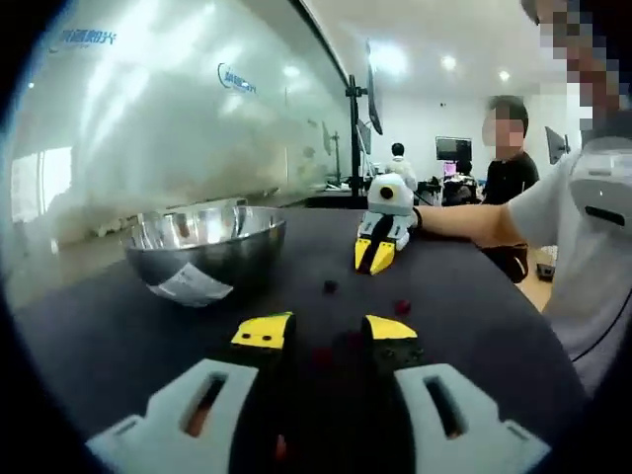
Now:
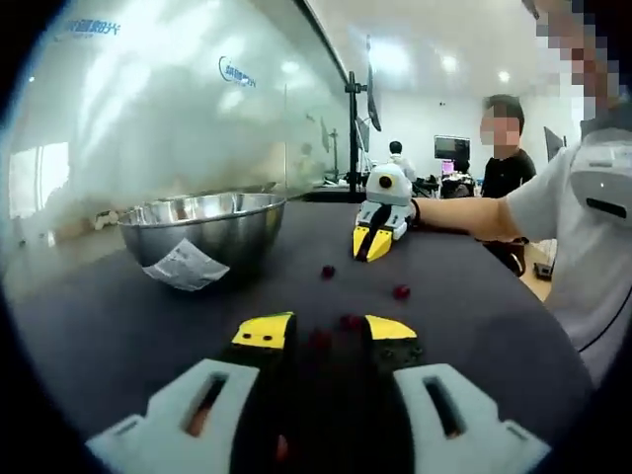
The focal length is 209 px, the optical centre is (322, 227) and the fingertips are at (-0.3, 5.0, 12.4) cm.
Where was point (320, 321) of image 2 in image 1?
[323, 336]
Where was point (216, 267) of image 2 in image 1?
[220, 287]
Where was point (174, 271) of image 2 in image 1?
[178, 291]
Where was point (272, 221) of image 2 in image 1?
[274, 239]
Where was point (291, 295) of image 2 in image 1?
[295, 309]
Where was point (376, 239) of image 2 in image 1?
[379, 252]
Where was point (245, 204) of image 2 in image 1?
[246, 222]
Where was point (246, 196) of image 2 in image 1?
[247, 210]
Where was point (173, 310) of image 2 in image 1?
[178, 324]
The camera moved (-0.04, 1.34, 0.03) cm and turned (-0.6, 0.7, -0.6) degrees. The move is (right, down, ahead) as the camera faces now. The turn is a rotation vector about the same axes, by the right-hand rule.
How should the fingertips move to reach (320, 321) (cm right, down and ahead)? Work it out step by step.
Same point in image 1: (323, 336)
Lens distortion: too large to triangulate
Depth ≈ 16.0 cm
Right of the camera ≈ -0.1 cm
Down from the camera ≈ 7.7 cm
From the fingertips = (right, down, depth) − fingertips = (-0.1, 7.7, 16.0) − (-0.3, 5.0, 12.4) = (0.2, 2.7, 3.6) cm
Between the fingers? no
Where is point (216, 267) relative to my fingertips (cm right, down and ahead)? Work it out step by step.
Same point in image 1: (220, 287)
Lens distortion: too large to triangulate
Depth ≈ 15.3 cm
Right of the camera ≈ -8.6 cm
Down from the camera ≈ 3.2 cm
From the fingertips = (right, down, depth) − fingertips = (-8.6, 3.2, 15.3) − (-0.3, 5.0, 12.4) = (-8.3, -1.8, 2.9) cm
Between the fingers? no
